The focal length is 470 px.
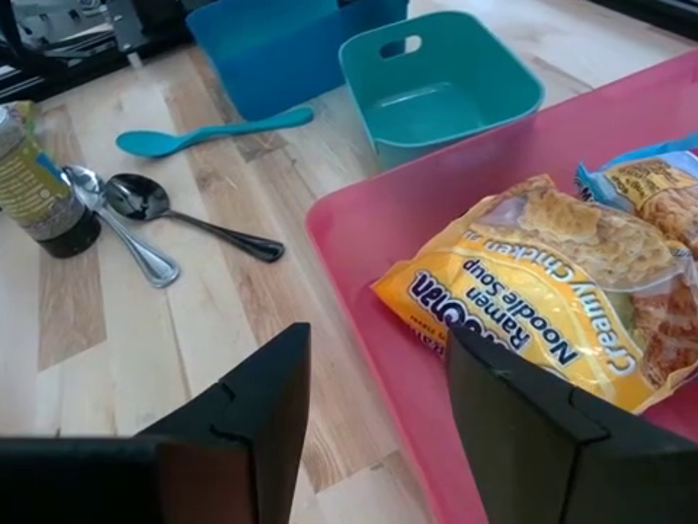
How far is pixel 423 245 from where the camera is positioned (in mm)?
279

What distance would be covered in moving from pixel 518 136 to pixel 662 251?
9.8 cm

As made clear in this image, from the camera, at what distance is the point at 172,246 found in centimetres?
34.1

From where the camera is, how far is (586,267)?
0.210 metres

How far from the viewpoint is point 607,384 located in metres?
0.180

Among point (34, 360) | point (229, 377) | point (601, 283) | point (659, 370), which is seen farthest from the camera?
point (34, 360)

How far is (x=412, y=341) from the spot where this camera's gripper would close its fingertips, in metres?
0.148

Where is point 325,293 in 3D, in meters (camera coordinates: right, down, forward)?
(-0.015, 0.019, 0.288)

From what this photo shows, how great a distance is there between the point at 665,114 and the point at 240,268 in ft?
0.890

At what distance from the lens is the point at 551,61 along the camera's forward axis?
15.75 inches

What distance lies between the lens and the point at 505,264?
0.740 ft

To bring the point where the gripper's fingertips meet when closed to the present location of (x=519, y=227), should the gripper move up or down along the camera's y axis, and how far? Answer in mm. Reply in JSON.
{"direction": "up", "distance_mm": 36}

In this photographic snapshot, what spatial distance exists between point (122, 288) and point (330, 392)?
173mm

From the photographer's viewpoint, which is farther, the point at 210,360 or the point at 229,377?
the point at 210,360

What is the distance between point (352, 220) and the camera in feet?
0.835

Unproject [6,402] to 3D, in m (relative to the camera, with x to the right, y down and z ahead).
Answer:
(-0.208, 0.085, 0.279)

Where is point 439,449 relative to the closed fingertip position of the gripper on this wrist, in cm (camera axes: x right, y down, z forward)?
(3.4, 6.6, 10.7)

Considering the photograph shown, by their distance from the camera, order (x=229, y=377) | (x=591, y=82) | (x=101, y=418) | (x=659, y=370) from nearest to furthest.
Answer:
(x=229, y=377) < (x=659, y=370) < (x=101, y=418) < (x=591, y=82)

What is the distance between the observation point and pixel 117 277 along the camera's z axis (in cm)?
33.1

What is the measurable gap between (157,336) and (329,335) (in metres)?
0.110

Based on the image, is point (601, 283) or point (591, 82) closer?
point (601, 283)

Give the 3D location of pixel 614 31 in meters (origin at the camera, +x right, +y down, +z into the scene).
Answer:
(0.228, -0.198, 0.411)

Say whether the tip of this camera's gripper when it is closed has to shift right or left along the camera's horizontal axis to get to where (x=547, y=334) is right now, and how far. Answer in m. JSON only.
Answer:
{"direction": "right", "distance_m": 0.073}

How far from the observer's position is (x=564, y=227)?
0.746 ft

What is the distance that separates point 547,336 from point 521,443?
13.5 centimetres

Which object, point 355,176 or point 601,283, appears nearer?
point 601,283

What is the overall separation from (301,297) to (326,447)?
0.093 meters
